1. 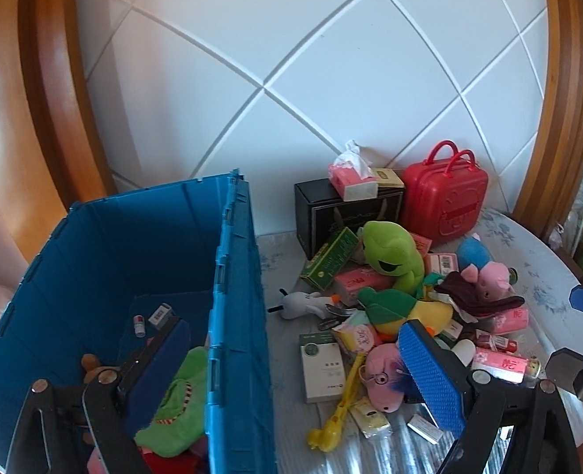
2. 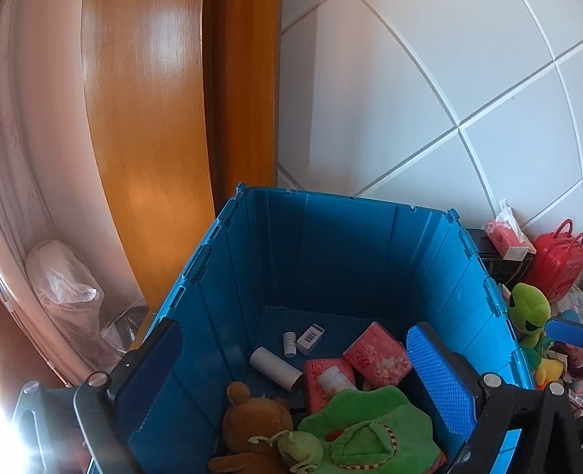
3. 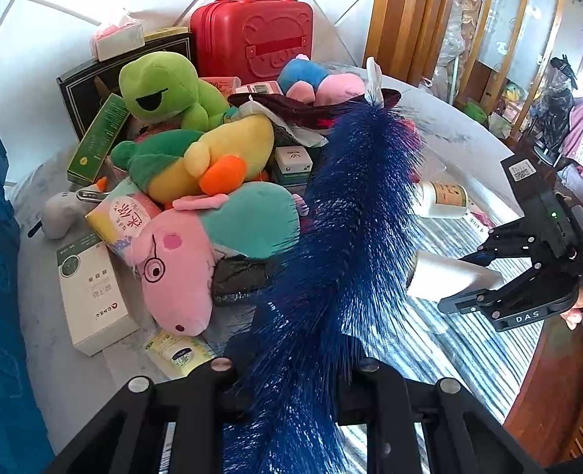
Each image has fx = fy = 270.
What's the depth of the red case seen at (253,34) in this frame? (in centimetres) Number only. 42.3
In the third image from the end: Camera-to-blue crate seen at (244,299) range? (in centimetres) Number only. 28.5
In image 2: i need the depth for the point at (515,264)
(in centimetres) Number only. 55.3
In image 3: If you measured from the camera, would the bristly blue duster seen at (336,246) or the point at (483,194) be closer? bristly blue duster seen at (336,246)
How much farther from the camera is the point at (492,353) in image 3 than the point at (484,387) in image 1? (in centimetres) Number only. 18.1
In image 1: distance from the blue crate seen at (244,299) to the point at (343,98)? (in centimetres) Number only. 57.5
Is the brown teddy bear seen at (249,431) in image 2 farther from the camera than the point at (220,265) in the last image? Yes
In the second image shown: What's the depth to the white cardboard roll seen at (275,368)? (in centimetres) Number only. 45.6
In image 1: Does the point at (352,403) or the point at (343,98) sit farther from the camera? point at (343,98)
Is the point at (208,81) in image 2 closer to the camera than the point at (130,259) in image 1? Yes
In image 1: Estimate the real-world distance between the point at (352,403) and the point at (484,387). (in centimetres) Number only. 43.0
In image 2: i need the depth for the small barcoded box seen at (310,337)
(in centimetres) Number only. 53.3
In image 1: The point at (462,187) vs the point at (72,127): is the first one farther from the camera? Yes
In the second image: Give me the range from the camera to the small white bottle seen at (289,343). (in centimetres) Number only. 52.7
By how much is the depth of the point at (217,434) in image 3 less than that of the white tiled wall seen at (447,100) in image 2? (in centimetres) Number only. 44.2
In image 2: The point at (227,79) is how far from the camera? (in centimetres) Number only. 43.2
